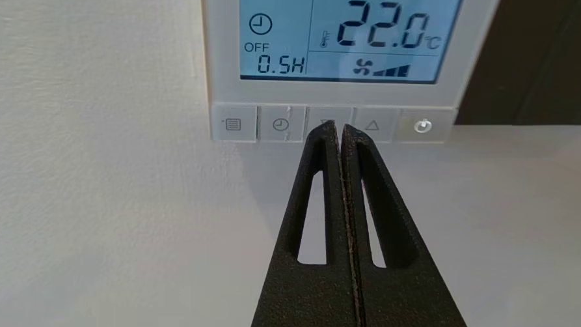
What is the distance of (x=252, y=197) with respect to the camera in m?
0.186

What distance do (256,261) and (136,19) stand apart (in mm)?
126

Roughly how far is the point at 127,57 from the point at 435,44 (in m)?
0.101

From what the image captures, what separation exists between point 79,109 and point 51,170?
0.104ft

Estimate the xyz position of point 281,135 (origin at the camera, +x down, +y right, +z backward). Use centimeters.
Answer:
(-1.0, -0.3, -14.7)

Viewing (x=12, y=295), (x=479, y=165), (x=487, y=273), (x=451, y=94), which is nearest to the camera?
(x=451, y=94)

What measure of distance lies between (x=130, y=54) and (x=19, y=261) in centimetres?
11.7

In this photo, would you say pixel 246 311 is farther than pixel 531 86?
Yes

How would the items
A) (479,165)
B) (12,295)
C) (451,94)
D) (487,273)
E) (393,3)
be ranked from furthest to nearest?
1. (487,273)
2. (12,295)
3. (479,165)
4. (451,94)
5. (393,3)

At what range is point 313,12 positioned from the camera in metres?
0.119

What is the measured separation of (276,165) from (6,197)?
108 mm

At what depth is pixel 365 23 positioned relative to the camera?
0.123 meters

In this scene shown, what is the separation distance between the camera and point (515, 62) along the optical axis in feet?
0.471

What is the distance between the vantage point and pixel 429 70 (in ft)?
0.441

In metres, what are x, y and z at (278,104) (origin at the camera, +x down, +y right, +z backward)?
(-0.019, -0.004, -0.139)

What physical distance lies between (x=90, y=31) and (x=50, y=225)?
92mm

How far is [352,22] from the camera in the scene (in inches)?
4.80

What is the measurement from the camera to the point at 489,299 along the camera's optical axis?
0.864ft

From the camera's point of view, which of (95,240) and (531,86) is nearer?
(531,86)

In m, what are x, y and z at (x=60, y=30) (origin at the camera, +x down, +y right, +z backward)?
(-0.042, -0.072, -0.133)

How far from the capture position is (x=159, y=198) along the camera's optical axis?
182 millimetres

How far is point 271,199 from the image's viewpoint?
0.188 meters
